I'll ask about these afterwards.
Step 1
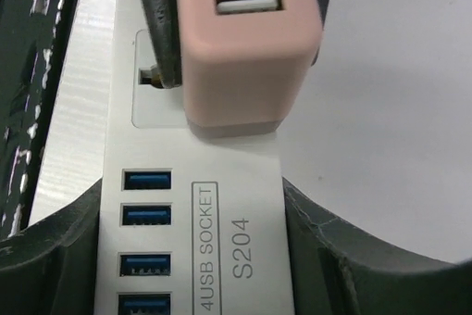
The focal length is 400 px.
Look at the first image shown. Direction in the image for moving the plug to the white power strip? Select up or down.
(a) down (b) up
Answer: a
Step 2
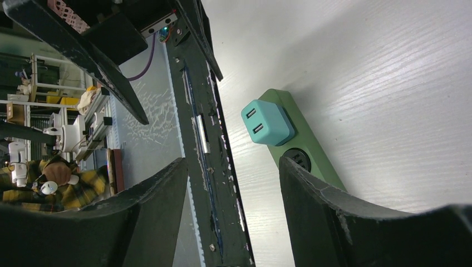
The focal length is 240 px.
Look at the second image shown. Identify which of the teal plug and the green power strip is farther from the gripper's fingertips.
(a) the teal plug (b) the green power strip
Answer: b
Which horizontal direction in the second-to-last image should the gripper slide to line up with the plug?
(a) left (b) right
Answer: b
